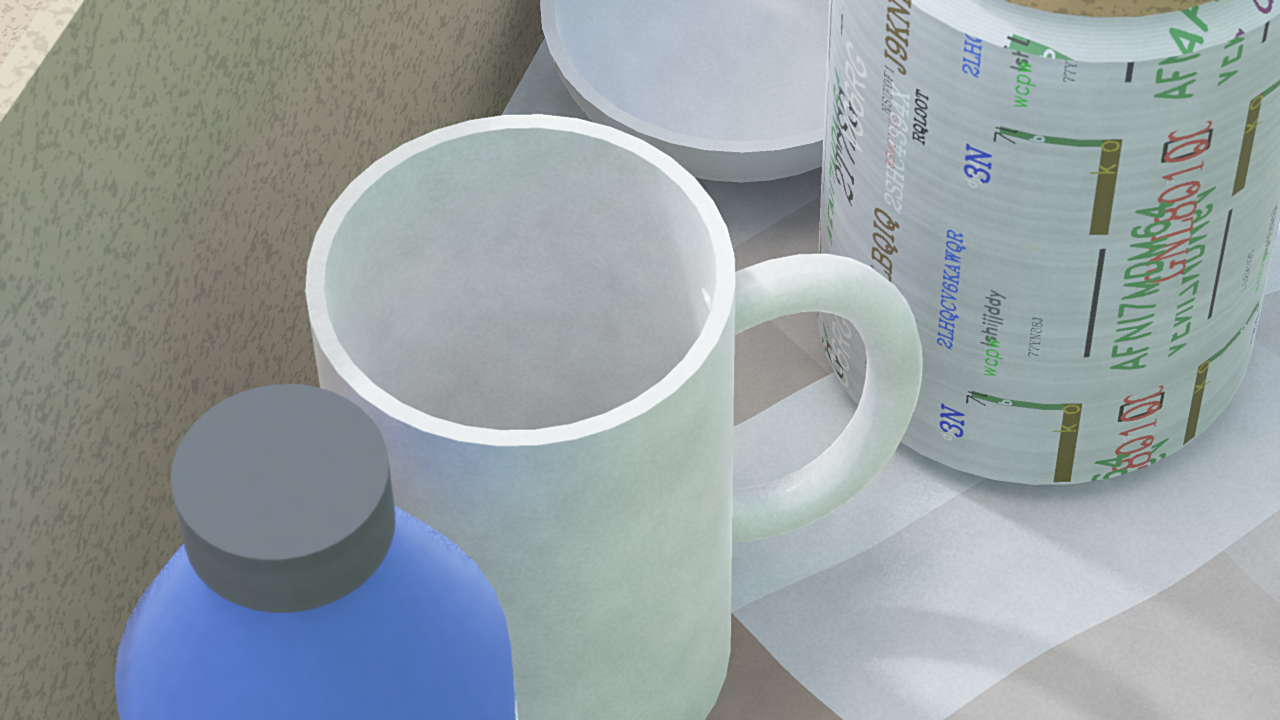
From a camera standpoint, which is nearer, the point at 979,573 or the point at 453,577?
the point at 453,577

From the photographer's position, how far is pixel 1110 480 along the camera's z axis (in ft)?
2.102

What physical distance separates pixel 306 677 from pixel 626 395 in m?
0.160

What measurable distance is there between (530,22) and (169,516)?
0.169 metres

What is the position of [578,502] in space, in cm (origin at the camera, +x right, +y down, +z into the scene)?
(-1.0, 2.3, 52.6)

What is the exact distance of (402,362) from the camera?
0.587m

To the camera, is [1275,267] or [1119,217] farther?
[1275,267]

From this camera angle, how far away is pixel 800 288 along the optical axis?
21.69 inches

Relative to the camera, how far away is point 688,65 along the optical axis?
70.6 cm

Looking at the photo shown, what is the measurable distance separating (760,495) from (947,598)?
0.047m

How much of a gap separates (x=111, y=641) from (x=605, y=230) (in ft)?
0.373

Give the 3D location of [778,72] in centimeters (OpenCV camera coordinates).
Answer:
(3.0, -6.2, 70.5)

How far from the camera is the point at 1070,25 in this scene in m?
0.539

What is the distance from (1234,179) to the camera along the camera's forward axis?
0.575 meters

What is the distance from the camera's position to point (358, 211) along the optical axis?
54.6 cm

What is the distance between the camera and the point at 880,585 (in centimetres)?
62.6

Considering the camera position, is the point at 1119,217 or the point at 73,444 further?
the point at 1119,217
